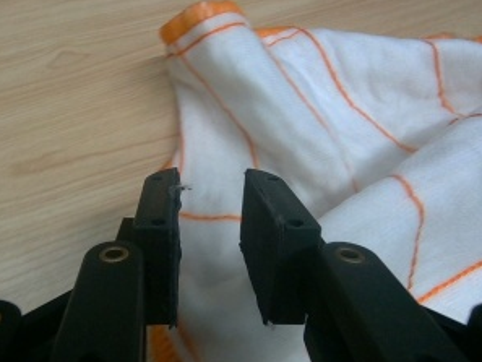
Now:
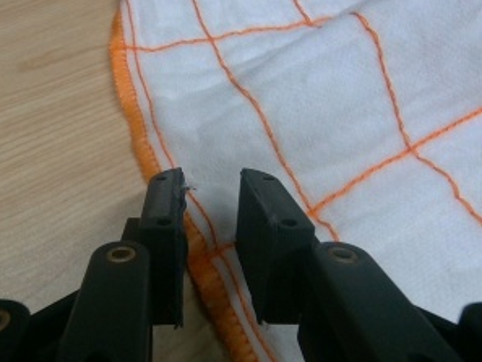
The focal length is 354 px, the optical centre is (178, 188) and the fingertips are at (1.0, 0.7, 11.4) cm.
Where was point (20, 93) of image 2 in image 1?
[11, 202]
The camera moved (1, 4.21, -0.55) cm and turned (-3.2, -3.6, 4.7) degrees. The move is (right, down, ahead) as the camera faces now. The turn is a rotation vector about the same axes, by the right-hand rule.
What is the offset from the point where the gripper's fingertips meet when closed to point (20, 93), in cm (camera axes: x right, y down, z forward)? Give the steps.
Match in image 1: (11, 202)
Lens distortion: small
Without the rotation = (11, 202) rotated by (3.2, 3.6, -4.7) degrees = (39, 194)
Parallax in y = 194 - 93 = 101 px
Pixels from centre = 194 - 188 = 6 px
Depth = (focal length * move down - pixels from centre * move ahead) / parallax = (354 * 4.21 - 6 * (-0.55)) / 101 = (1490.34 - (-3.3)) / 101 = 1493.64 / 101 = 14.8 cm
Right of the camera = (x - centre x) * depth / focal length = (20 - 178) * 14.8 / 354 = -6.6 cm
Down from the camera = (y - centre y) * depth / focal length = (93 - 188) * 14.8 / 354 = -4.0 cm
Offset = (right, down, depth) - fingertips = (-6.6, -4.0, 14.8) - (1.0, 0.7, 11.4) = (-7.6, -4.7, 3.4) cm
Between the fingers? no
